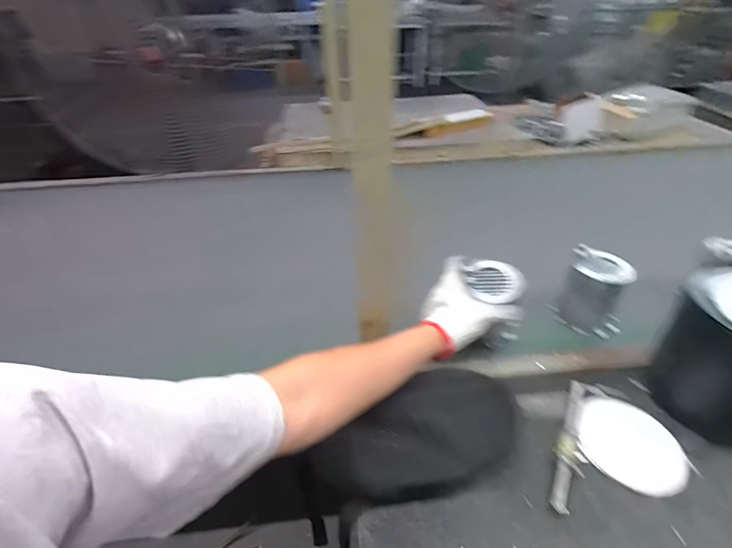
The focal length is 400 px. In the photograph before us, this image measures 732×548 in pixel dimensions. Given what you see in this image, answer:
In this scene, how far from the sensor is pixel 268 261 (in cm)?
140.9

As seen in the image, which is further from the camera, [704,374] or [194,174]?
[194,174]

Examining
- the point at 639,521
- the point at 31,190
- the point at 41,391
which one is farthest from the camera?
the point at 31,190

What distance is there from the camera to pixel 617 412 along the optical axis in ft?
1.82

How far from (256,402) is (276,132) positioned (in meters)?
1.50

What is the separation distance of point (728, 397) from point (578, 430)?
182 millimetres

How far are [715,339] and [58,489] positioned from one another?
66.6 centimetres

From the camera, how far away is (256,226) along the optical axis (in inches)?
54.50

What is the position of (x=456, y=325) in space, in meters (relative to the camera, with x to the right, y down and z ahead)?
(0.127, 0.072, 0.558)

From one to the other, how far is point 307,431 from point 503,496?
0.865 ft

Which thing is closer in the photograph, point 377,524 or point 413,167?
point 377,524

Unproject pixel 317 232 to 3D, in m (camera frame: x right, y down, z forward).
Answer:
(-0.169, -0.146, 1.405)

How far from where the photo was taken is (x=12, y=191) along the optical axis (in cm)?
123.1

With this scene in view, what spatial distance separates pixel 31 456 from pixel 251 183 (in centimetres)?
119.7

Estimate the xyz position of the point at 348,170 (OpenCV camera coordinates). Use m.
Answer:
(-0.057, -0.338, 1.301)

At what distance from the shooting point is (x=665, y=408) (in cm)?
54.3

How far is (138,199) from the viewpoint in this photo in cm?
126.7

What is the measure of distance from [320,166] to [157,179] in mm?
508

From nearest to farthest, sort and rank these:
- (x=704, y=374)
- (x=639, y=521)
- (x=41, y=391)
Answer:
1. (x=41, y=391)
2. (x=639, y=521)
3. (x=704, y=374)

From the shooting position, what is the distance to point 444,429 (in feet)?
1.62

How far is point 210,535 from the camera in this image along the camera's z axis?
1118mm

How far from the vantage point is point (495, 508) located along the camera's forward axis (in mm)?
462

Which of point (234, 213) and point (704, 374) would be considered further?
point (234, 213)
